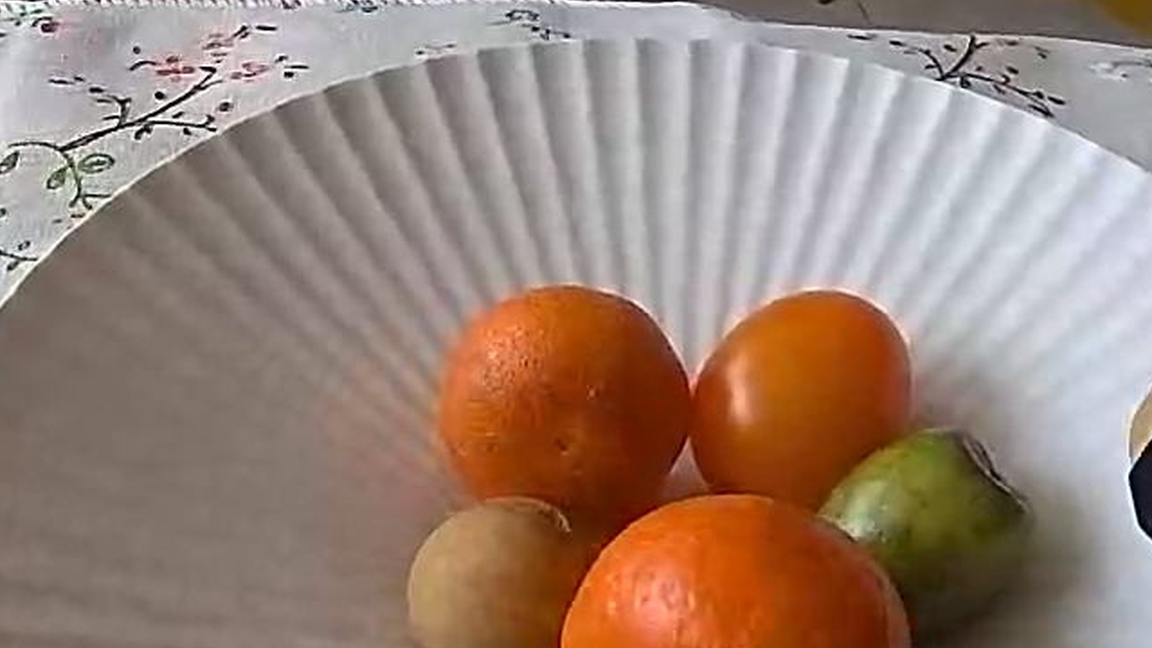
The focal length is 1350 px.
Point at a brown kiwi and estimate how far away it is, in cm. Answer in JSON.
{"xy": [488, 594], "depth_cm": 17.0}
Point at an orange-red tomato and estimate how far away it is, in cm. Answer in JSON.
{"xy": [803, 396], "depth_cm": 19.6}
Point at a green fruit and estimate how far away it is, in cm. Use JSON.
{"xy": [929, 531], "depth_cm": 17.9}
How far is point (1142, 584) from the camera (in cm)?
18.9
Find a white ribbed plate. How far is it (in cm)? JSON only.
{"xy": [200, 315], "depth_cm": 19.7}
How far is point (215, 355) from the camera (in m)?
0.195
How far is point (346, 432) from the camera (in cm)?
20.0
